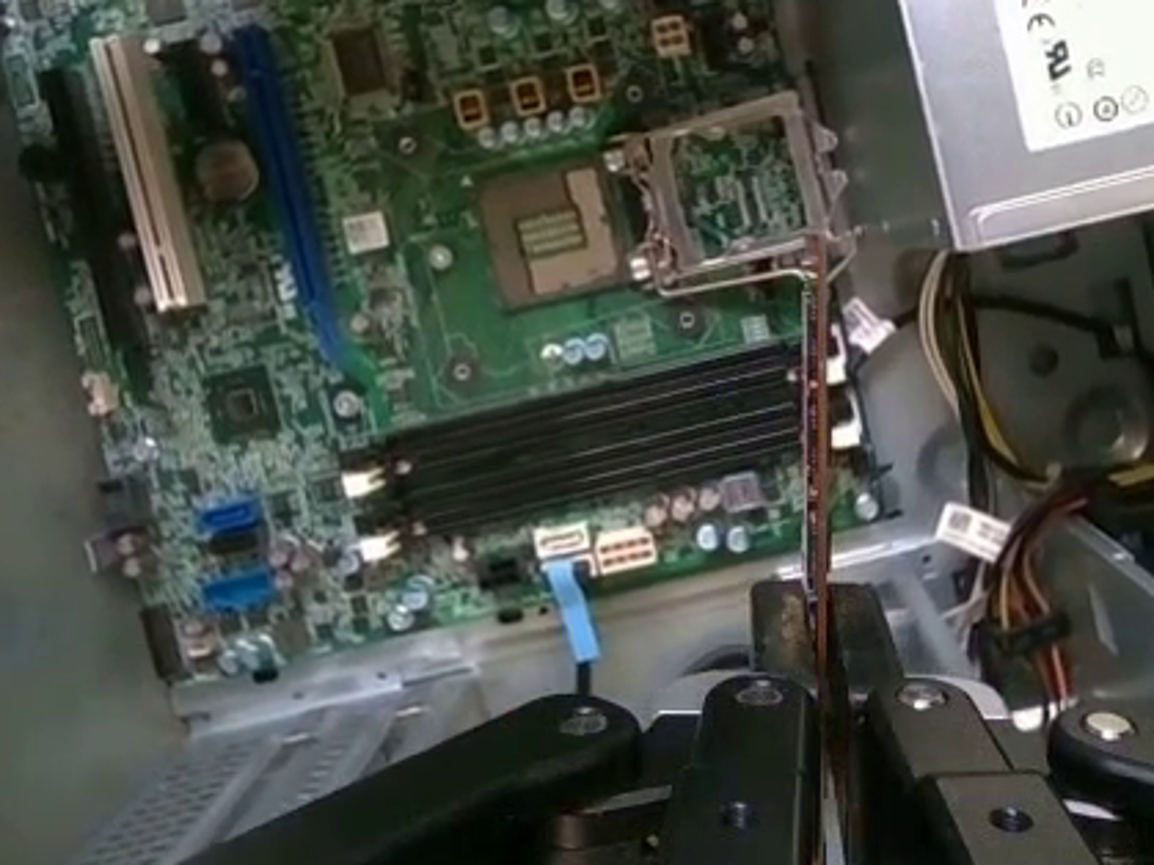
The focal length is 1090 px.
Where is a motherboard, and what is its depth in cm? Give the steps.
Location: (428, 202)
Edges: (74, 323), (836, 174)
Apparent size = sqrt((836 - 74)**2 + (323 - 174)**2) = 776 px
Real size ~ 25.2 cm
Depth = focal length * real size / apparent size = 1090 * 25.2 / 776 = 35.4 cm
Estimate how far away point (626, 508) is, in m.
0.35
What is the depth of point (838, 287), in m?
0.36
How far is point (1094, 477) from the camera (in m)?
0.32
